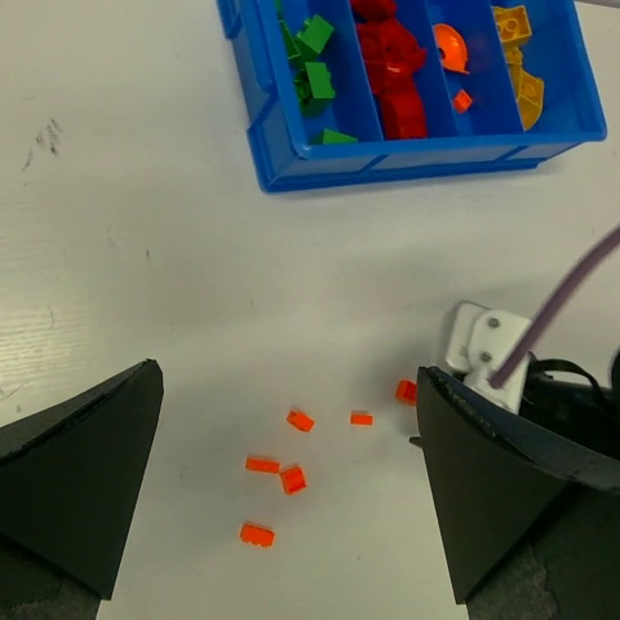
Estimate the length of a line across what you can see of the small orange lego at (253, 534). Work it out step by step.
Physical span ≈ 2.6 cm
Edge pixels: (240, 531), (274, 539)
Apparent span = sqrt((274 - 240)^2 + (539 - 531)^2) = 35 px
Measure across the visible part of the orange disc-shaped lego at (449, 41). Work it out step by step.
Physical span ≈ 4.7 cm
Edge pixels: (446, 25), (457, 71)
Apparent span = sqrt((457 - 446)^2 + (71 - 25)^2) = 47 px
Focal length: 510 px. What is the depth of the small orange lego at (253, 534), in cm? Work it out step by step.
Depth = focal length * physical span / apparent span = 510 * 2.6 / 35 = 37.9 cm
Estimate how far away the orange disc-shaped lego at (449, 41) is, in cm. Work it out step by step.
Depth = focal length * physical span / apparent span = 510 * 4.7 / 47 = 51.0 cm
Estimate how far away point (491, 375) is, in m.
0.268
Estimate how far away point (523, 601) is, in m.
0.078
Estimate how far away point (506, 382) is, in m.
0.268
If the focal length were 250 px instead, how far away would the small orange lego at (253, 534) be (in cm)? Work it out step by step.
Depth = focal length * physical span / apparent span = 250 * 2.6 / 35 = 18.6 cm
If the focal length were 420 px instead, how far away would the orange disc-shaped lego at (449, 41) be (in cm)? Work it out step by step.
Depth = focal length * physical span / apparent span = 420 * 4.7 / 47 = 42.0 cm
